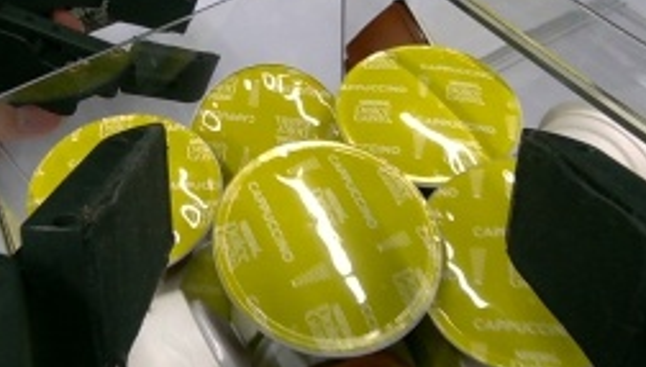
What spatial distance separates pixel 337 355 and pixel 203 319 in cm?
3.2

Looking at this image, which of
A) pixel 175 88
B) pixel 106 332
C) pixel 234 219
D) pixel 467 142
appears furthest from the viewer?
pixel 175 88

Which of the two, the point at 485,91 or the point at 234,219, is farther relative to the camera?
the point at 485,91

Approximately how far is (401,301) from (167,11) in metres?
0.204

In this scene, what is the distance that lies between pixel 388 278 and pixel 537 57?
6.8 cm

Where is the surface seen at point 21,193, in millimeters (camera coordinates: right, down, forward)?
(-84, 3, 150)

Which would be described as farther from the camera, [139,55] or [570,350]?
[139,55]

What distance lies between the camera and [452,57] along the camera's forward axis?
6.70 inches

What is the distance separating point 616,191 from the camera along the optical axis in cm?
7.7

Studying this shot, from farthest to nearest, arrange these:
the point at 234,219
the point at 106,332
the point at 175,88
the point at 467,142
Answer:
the point at 175,88 → the point at 467,142 → the point at 234,219 → the point at 106,332

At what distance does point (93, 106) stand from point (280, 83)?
5.9 centimetres

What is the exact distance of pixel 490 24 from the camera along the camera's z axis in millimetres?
151

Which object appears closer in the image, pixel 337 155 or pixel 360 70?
pixel 337 155

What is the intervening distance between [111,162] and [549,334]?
0.340 ft

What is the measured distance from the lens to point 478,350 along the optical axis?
130 mm

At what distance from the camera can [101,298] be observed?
69mm

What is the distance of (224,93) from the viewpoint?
0.573ft

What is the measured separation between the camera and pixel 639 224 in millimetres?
71

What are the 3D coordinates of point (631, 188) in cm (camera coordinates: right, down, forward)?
(4.2, 0.1, 7.8)

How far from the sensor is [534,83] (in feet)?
0.517

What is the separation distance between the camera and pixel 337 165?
13.8 centimetres

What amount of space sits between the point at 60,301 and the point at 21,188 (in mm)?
100

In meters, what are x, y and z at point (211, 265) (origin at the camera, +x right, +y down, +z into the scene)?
(-0.030, 0.021, 0.147)
